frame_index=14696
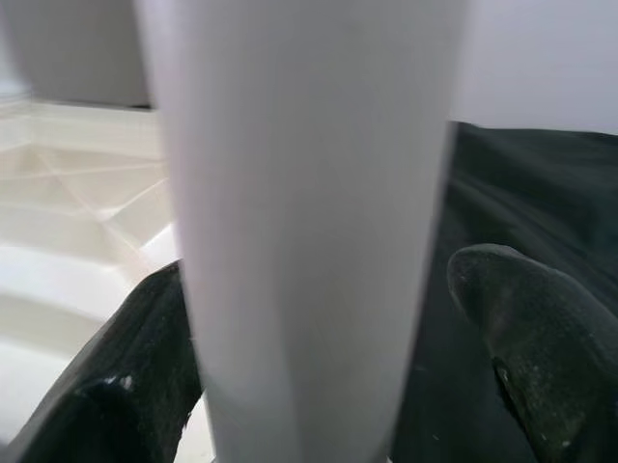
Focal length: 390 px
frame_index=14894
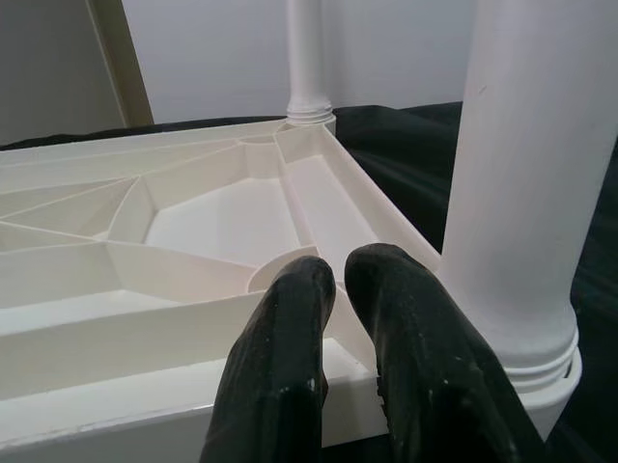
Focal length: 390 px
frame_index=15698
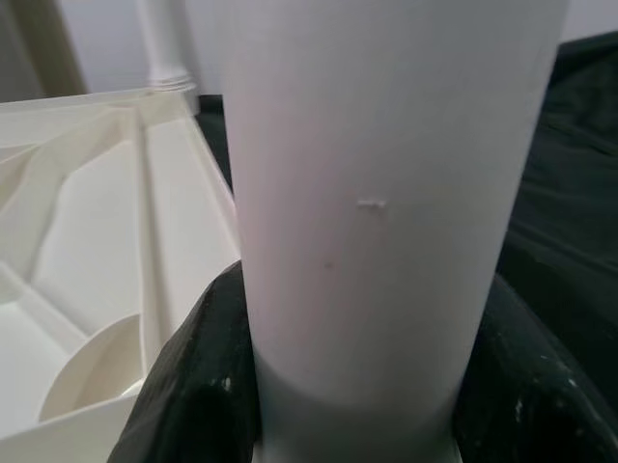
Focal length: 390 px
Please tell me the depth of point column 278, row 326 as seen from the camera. About 5.6 cm
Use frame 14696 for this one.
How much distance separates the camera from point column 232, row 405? About 6.7 cm
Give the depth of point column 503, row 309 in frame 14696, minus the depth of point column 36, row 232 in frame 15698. -12.9 cm
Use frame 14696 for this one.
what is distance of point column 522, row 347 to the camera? About 7.0 cm
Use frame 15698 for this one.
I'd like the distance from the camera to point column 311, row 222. About 5.1 cm
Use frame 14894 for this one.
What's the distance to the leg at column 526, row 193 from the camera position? About 8.4 cm
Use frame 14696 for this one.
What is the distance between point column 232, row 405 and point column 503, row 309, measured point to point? About 5.4 cm
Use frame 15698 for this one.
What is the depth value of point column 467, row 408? About 6.1 cm
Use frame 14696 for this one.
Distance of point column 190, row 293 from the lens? About 6.9 cm
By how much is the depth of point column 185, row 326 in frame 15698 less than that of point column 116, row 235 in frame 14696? 15.7 cm
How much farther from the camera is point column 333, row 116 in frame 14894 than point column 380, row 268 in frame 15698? 33.0 cm
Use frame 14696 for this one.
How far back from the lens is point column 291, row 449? About 6.6 cm
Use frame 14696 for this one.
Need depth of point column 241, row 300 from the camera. About 6.3 cm
